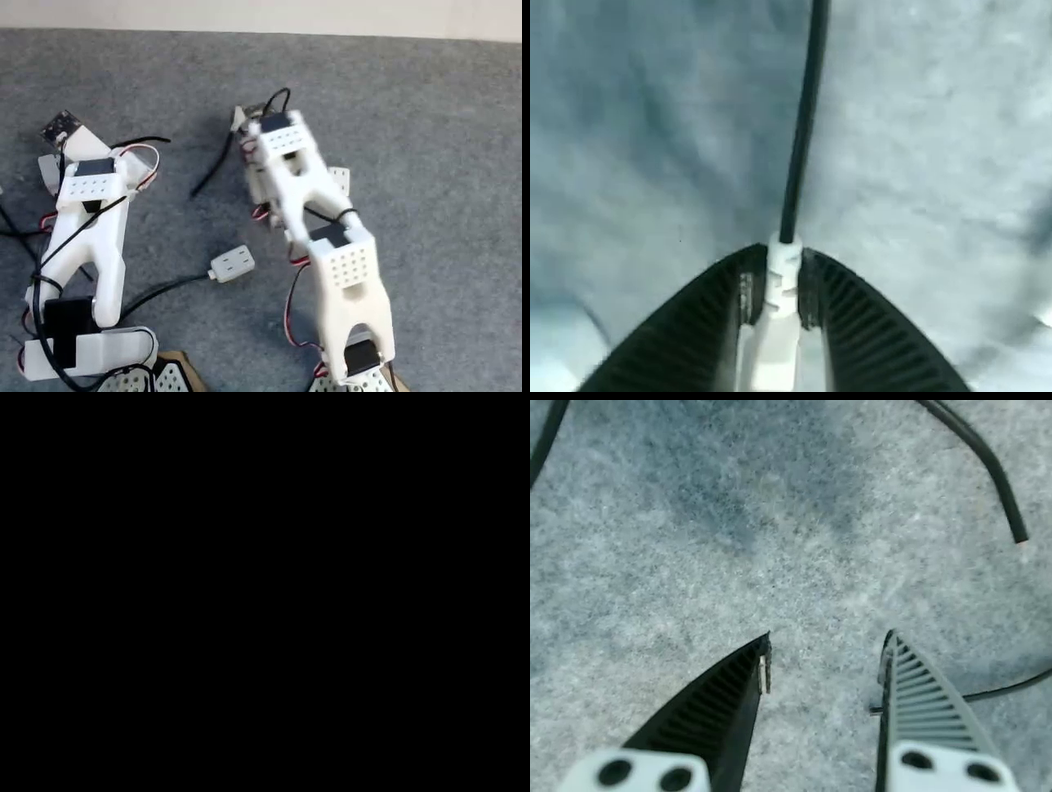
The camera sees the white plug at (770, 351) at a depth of 0.122 m.
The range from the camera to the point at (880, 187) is 0.119 m.
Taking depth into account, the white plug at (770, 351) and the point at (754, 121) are 0.056 m apart.
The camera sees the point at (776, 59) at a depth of 0.101 m.
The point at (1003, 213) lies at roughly 0.123 m from the camera.
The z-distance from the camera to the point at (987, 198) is 0.120 m.
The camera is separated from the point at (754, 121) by 0.110 m.
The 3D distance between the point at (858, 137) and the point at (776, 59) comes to 0.026 m.
